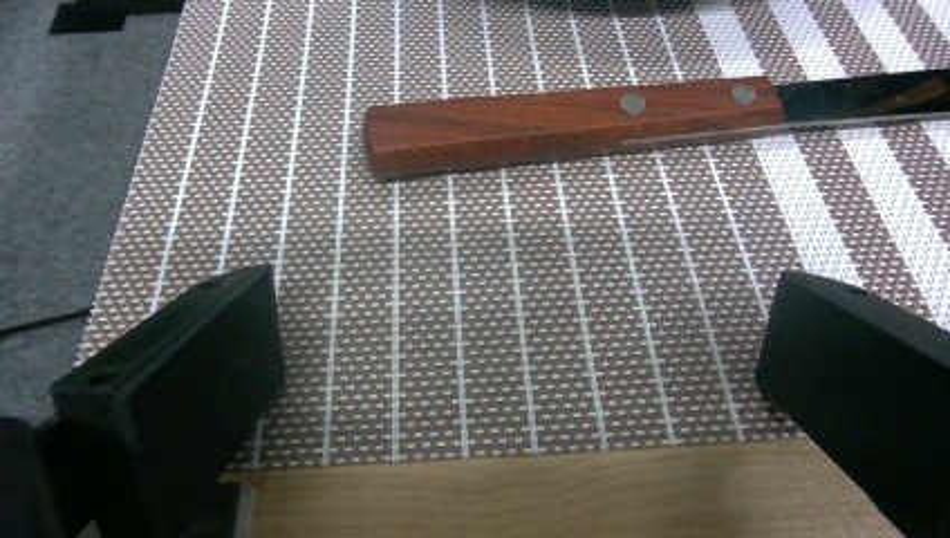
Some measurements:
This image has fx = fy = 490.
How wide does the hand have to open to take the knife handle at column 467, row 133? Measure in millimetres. 15mm
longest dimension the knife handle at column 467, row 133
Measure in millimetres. 97mm
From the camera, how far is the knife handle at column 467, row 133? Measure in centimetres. 10.9cm
